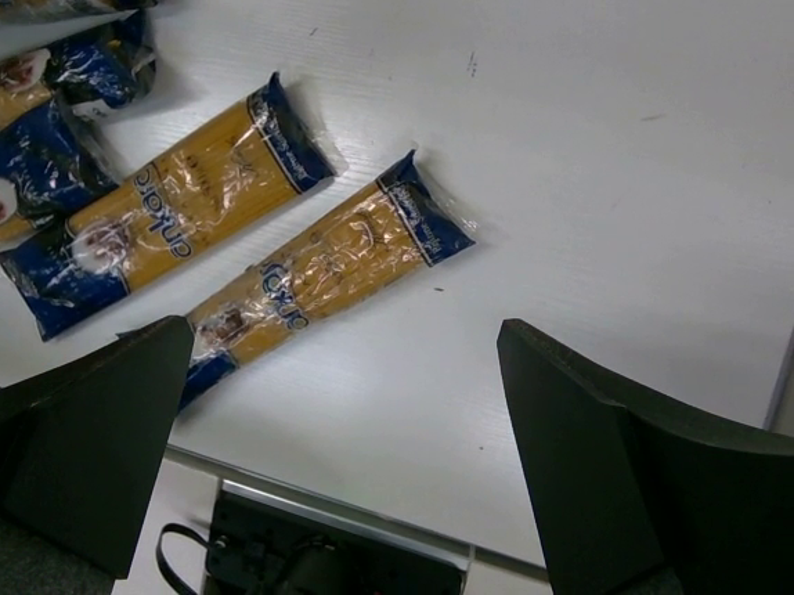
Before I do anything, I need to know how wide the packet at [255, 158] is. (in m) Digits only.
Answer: 0.076
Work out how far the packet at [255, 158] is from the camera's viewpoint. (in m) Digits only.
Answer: 0.386
